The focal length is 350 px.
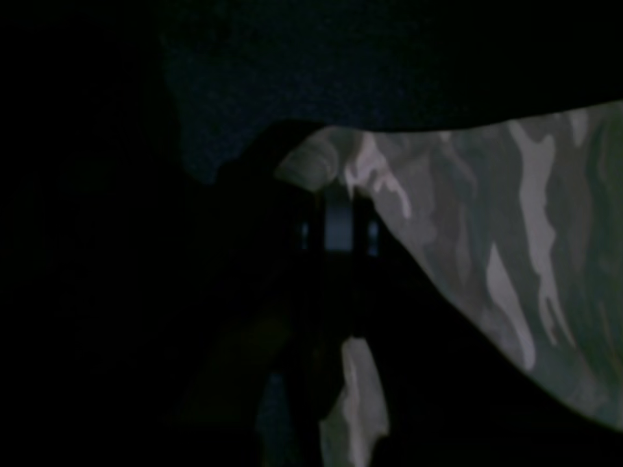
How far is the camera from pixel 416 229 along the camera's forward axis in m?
0.14

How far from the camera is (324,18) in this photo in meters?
0.13

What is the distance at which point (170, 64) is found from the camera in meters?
0.12

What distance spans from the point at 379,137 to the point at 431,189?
1.18 inches

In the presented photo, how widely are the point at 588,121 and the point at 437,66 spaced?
0.08m

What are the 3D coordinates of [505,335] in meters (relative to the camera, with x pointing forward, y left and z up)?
(0.151, -0.086, -0.045)

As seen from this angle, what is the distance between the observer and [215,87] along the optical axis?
0.13 meters

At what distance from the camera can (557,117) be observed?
15.0 cm

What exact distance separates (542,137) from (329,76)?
0.320 feet

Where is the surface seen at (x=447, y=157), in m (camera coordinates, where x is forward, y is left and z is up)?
(0.141, -0.055, 0.031)

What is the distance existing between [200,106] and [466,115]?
0.10 meters

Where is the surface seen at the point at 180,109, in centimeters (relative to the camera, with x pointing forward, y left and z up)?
(12.6, 4.6, 4.3)

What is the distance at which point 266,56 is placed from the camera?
13.0 cm

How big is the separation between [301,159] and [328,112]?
0.071 feet

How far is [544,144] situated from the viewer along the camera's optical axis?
0.493 ft

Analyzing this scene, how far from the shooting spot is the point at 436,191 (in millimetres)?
141

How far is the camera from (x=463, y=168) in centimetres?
14.2
